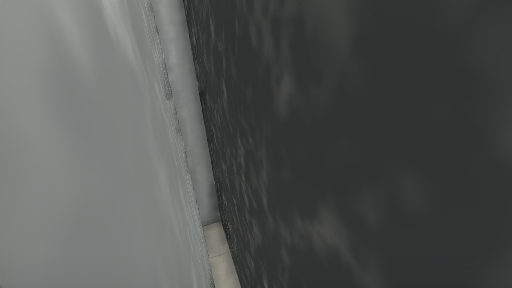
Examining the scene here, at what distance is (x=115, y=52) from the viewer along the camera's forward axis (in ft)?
0.247

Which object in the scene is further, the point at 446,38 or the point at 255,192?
the point at 255,192

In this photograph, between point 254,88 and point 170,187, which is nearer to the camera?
point 170,187

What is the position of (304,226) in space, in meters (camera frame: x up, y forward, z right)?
(-0.075, 0.221, 0.044)

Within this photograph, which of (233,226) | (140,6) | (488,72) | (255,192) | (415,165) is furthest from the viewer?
(233,226)

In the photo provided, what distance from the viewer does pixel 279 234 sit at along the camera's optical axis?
0.303 meters

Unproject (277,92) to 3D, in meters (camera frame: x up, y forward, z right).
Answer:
(0.046, 0.216, 0.019)

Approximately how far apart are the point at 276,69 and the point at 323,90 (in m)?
0.071

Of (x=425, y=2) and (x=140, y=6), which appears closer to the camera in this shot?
(x=425, y=2)

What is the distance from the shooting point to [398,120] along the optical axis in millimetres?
101

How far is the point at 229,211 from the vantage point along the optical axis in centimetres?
80.1

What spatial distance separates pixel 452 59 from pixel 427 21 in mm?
16

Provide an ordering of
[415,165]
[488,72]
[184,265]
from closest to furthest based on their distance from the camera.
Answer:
[488,72], [415,165], [184,265]

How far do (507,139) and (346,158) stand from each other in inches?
2.96

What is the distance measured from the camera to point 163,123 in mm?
202

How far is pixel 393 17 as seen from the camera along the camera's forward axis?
0.307 feet

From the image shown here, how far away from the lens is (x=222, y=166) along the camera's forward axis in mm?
725

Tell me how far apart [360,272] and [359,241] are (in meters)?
0.023

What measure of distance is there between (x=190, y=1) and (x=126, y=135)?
0.694 meters

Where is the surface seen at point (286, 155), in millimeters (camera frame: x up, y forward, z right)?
(-11, 227, 28)

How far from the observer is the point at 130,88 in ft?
0.287

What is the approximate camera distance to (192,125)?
3.284 feet

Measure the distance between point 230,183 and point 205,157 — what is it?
18.93 inches
